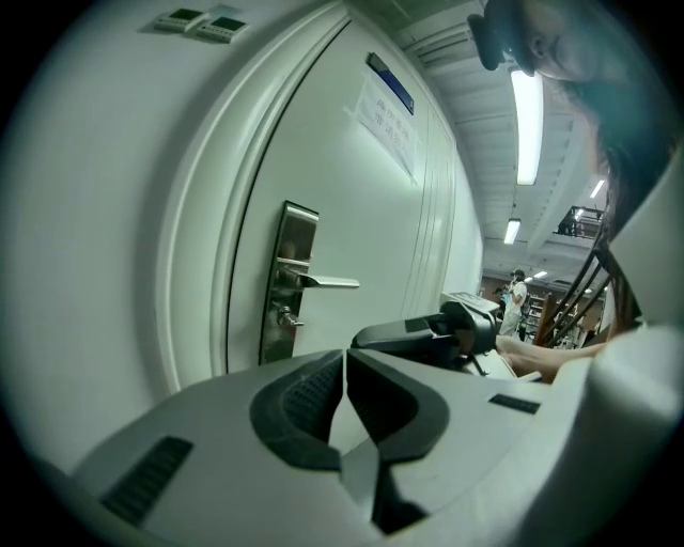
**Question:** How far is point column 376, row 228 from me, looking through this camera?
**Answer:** about 43.6 centimeters

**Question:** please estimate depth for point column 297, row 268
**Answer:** about 29.3 centimeters

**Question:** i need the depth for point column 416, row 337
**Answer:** about 14.3 centimeters

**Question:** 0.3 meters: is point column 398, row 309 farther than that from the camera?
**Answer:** yes

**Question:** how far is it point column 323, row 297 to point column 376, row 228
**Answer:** about 24.0 centimeters

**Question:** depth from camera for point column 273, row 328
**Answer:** about 28.2 centimeters

